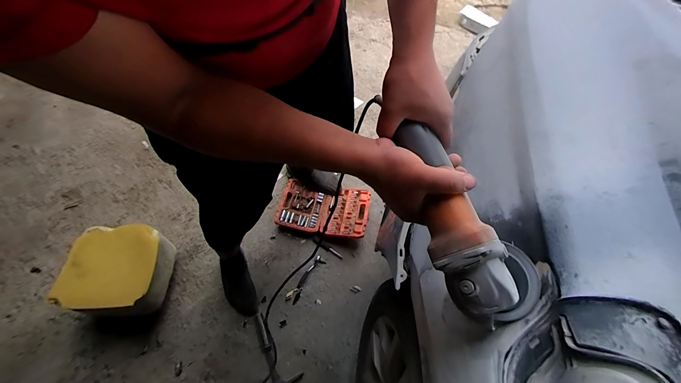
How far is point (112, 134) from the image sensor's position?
142.8 cm

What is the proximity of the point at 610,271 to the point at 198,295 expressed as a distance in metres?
1.198

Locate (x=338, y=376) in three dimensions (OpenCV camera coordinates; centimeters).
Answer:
(-0.7, 65.5, 101.4)

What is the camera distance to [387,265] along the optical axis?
4.076ft

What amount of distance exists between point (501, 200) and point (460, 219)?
5.96 inches

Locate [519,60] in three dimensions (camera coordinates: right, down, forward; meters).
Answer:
(0.314, -0.229, 0.503)

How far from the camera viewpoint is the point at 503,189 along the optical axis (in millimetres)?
427

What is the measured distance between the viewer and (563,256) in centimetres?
31.8

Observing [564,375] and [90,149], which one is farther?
[90,149]

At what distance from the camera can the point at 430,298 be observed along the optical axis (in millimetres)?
483

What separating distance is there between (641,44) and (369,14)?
202.1 cm

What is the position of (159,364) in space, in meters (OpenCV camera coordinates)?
(-0.607, 0.580, 0.959)

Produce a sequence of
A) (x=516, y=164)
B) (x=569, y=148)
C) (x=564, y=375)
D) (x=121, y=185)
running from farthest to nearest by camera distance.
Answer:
(x=121, y=185), (x=516, y=164), (x=569, y=148), (x=564, y=375)

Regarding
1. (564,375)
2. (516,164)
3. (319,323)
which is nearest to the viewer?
(564,375)

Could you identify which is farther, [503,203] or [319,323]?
[319,323]

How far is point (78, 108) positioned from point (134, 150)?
406 mm

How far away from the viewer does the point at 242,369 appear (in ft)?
3.276

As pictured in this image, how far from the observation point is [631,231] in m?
0.299

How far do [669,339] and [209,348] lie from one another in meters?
1.165

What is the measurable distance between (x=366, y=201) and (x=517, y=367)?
3.217ft

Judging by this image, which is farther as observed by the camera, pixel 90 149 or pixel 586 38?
pixel 90 149

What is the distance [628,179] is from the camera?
31.9 centimetres

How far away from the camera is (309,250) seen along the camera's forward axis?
123.1 centimetres
